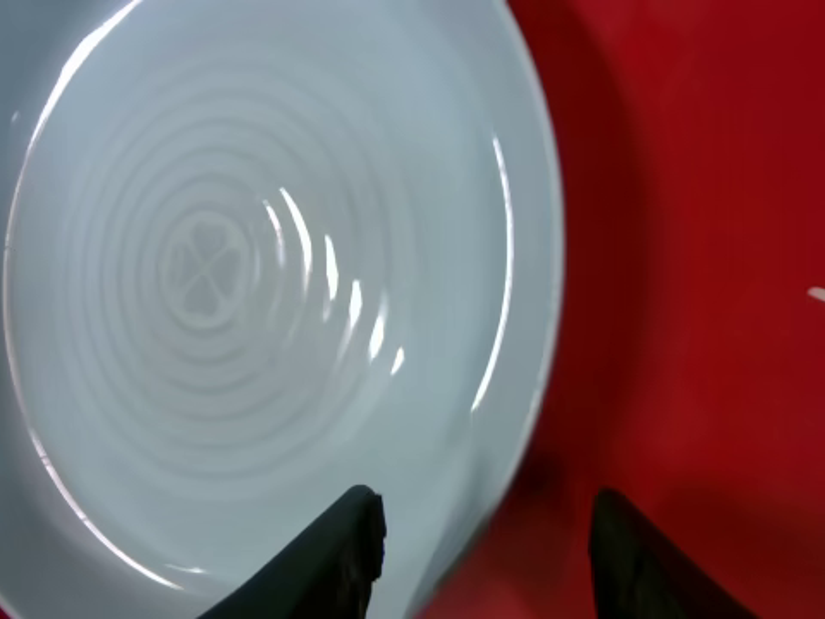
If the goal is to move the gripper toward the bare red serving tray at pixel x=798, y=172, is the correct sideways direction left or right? Right
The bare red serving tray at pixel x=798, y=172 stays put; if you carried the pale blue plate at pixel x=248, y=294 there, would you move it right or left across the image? Right
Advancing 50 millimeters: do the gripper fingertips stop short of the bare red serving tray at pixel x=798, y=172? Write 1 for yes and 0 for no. 0
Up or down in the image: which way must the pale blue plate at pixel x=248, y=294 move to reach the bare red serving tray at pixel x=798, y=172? Up
